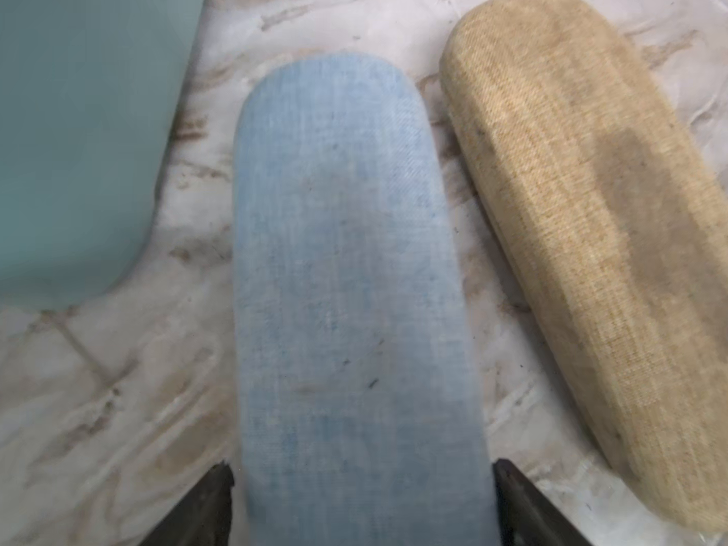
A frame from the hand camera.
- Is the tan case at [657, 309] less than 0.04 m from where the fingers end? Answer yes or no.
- no
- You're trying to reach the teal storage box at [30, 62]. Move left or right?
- left
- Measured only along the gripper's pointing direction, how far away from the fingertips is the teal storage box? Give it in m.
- 0.009 m
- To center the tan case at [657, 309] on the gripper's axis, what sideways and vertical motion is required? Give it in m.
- 0.076 m right; 0.043 m up
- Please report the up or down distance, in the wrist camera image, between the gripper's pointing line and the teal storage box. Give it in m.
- 0.093 m up
